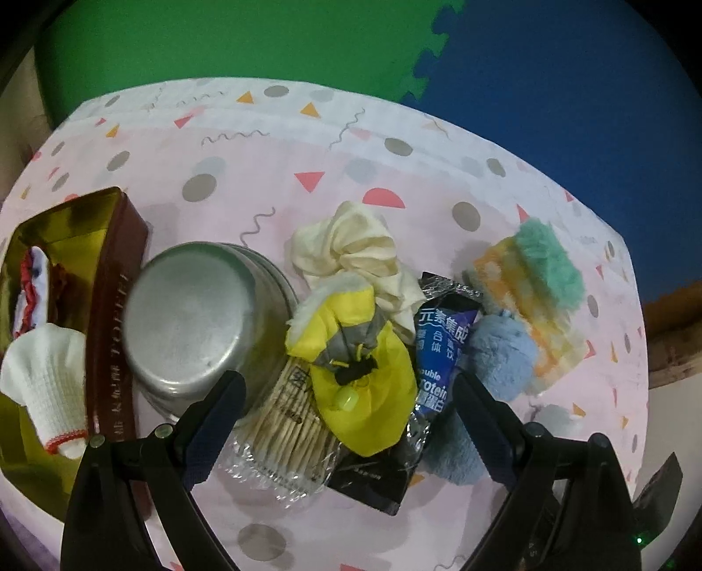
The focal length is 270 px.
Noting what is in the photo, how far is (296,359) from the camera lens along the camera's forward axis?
0.150 metres

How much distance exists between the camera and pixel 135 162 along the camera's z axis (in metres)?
0.191

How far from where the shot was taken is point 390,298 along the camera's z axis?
0.148 metres

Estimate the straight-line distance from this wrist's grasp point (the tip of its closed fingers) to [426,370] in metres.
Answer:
0.045

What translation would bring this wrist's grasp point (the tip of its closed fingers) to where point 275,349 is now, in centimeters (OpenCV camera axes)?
(-4.1, -0.6, 1.3)

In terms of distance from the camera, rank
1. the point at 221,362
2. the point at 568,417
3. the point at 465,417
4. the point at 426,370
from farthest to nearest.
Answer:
1. the point at 568,417
2. the point at 426,370
3. the point at 221,362
4. the point at 465,417

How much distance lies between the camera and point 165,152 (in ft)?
0.656

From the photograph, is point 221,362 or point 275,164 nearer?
point 221,362

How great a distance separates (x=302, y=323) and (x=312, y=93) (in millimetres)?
299

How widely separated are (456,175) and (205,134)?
0.276m

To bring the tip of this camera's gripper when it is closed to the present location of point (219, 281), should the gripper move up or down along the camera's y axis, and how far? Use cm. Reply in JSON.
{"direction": "up", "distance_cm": 4.4}

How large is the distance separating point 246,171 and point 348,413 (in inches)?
8.18

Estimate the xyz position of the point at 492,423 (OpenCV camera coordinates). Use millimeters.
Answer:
(47, 41, 73)

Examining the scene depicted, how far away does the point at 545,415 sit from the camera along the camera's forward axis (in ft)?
0.588

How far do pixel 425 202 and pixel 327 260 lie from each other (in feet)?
0.432

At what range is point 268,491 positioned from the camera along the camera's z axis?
0.133 metres

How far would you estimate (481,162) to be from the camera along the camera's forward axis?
0.914 ft

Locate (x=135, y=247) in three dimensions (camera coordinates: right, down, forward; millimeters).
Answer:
(-160, -38, 152)

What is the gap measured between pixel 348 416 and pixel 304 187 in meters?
0.179

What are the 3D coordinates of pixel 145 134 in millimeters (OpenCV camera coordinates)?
(-242, -193, 205)

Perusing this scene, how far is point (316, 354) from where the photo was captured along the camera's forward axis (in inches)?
5.02

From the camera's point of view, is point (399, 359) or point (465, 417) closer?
point (465, 417)

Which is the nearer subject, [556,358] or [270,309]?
[270,309]

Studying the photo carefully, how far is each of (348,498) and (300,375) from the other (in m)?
0.090

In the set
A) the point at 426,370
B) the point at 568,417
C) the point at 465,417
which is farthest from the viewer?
the point at 568,417

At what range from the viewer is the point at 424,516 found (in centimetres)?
14.3

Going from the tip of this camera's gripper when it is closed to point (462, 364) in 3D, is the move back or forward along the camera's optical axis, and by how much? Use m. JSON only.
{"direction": "forward", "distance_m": 0.029}
